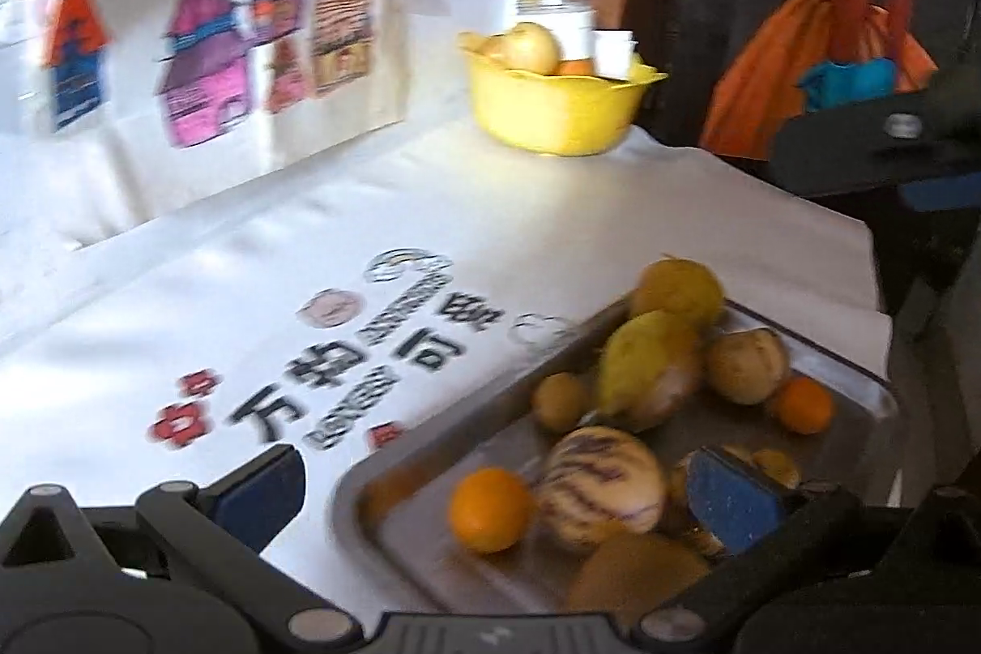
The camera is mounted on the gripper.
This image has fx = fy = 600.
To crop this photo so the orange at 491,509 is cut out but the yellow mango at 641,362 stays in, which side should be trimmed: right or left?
left
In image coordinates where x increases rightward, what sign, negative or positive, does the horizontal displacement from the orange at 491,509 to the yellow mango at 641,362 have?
positive
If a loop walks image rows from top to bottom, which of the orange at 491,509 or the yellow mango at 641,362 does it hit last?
the orange
